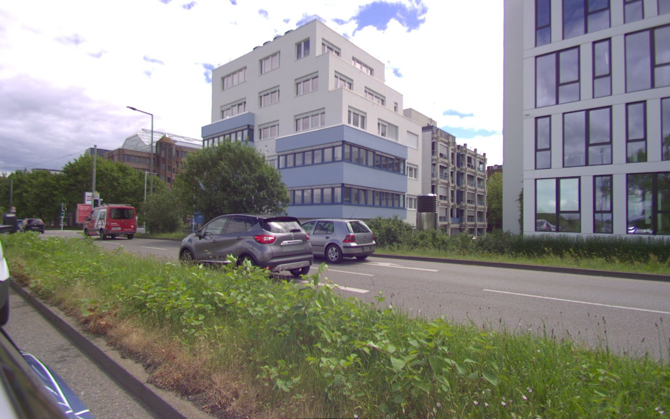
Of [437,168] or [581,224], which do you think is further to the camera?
[437,168]

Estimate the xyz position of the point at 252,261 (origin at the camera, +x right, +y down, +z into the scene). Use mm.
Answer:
(-1639, 1089, 7365)

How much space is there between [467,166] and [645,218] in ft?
183

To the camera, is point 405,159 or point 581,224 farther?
point 405,159

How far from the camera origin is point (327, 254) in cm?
731

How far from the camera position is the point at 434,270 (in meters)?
9.57

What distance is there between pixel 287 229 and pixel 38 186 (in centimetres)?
8393

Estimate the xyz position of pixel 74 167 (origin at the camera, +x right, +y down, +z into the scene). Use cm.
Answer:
(-5029, -791, 6862)

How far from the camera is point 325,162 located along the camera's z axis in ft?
126

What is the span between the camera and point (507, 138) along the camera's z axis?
87.5ft

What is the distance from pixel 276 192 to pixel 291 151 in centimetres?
1353

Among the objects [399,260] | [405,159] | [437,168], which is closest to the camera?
[399,260]

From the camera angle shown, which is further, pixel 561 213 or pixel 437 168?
pixel 437 168

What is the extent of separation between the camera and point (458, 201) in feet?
221

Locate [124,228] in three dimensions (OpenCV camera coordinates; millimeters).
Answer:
(-13856, 1308, 23435)

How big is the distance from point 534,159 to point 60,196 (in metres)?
76.0

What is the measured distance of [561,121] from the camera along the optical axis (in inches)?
762

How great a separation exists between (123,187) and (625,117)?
7149cm

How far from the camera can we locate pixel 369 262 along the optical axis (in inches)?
448

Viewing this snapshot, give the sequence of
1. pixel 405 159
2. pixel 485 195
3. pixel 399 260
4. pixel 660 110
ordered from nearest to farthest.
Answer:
pixel 399 260 < pixel 660 110 < pixel 405 159 < pixel 485 195

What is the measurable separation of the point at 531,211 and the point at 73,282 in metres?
21.5

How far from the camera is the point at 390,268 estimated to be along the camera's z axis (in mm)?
10096

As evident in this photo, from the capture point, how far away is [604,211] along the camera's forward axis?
1813 centimetres
